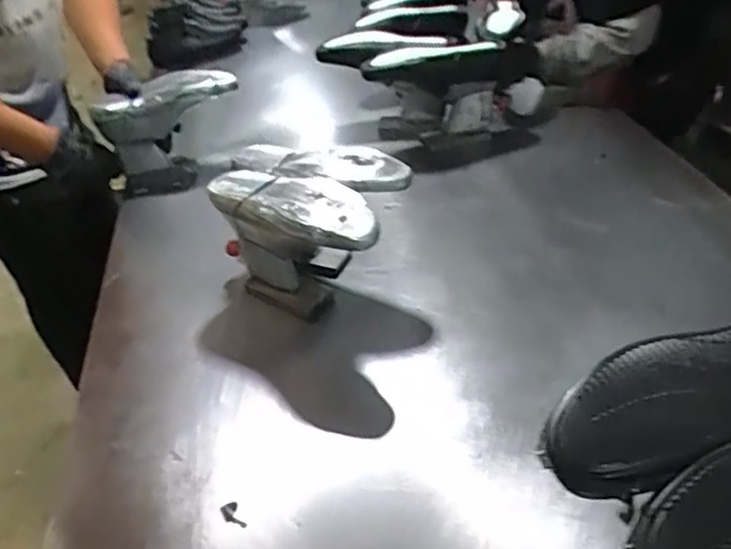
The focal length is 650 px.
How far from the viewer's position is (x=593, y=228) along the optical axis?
110.0 cm

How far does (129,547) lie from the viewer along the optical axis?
64.4 centimetres

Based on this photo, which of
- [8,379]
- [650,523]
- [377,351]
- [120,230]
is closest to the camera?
[650,523]

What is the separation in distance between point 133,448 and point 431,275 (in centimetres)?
47.2

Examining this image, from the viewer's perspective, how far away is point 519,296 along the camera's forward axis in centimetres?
88.3

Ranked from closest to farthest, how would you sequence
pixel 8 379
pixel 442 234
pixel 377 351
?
pixel 377 351 < pixel 442 234 < pixel 8 379

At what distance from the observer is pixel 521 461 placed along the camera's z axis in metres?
0.643

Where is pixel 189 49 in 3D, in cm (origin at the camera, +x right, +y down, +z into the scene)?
(-46.9, -59.7, 171.9)

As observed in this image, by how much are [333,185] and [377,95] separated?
691 mm

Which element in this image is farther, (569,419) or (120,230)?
(120,230)

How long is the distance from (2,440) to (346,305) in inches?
49.92

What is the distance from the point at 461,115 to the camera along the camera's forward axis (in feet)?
4.122

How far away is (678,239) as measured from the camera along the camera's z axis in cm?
103.5

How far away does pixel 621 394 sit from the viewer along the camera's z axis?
493 millimetres

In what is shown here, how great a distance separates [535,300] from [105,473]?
57.6 centimetres

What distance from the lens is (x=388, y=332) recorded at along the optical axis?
2.763 ft

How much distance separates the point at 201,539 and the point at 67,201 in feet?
2.900

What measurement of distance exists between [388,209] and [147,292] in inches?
16.52

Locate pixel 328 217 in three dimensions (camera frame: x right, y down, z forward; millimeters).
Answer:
(-43, -66, 753)

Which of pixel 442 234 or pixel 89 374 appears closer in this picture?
pixel 89 374

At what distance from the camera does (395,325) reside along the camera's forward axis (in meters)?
0.854

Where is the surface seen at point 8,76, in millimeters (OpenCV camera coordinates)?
(-595, -331, 1078)
